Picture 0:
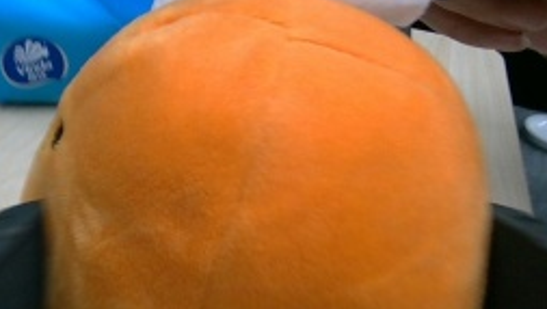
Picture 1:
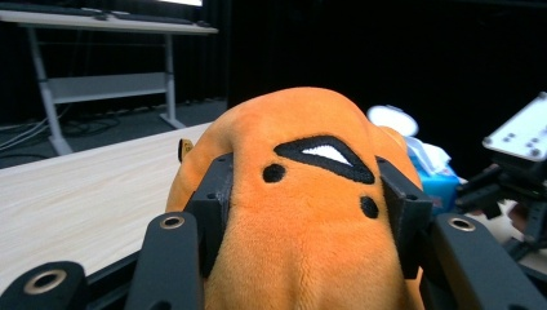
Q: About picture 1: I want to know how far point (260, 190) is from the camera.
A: 8.0 cm
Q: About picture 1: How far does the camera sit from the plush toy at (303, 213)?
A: 7.6 cm
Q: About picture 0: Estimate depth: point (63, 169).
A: 7.5 cm
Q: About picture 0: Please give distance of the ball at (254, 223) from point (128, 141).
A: 2.3 cm
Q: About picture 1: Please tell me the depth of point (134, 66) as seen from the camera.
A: 200.9 cm
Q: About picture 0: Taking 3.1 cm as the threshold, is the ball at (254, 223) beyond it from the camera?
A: Yes
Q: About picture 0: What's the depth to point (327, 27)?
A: 8.0 cm
